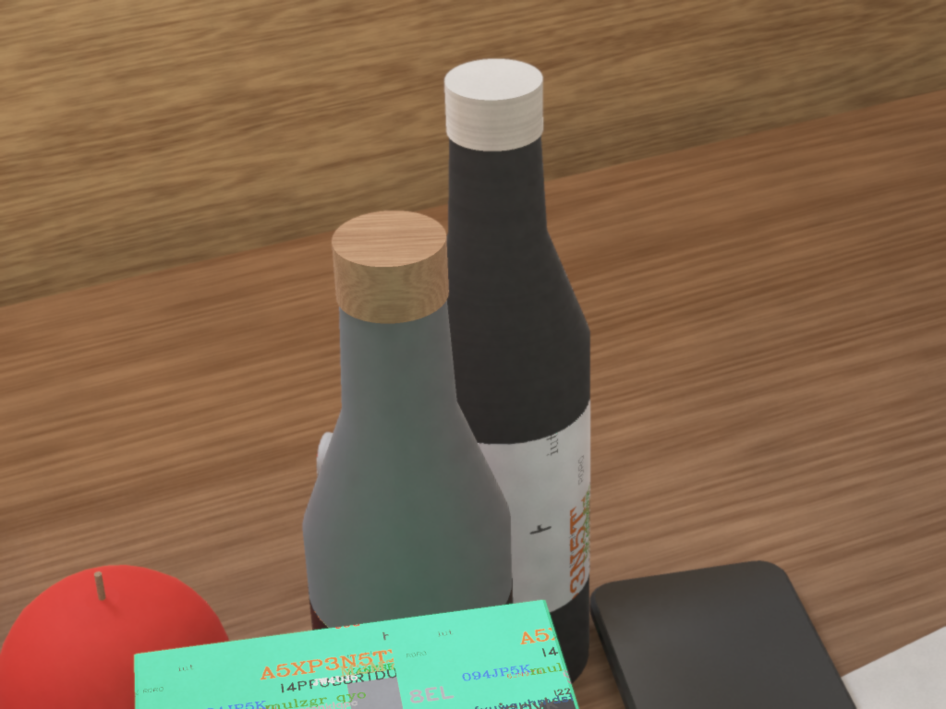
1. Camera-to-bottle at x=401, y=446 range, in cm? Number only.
50.9
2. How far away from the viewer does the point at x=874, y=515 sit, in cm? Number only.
76.3
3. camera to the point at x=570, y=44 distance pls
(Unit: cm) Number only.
102.2
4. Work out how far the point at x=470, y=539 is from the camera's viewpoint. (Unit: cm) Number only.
52.2
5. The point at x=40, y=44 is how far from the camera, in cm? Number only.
90.2
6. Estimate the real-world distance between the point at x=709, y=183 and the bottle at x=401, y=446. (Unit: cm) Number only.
53.3
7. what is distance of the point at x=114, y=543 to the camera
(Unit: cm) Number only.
76.3
